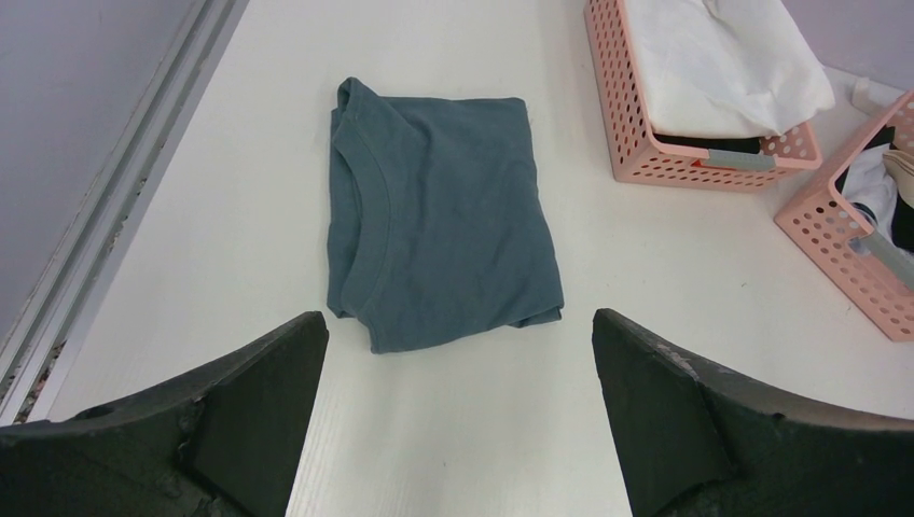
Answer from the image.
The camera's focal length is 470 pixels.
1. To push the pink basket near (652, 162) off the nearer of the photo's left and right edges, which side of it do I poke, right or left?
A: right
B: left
B
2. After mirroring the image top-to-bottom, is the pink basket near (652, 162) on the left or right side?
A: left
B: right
B
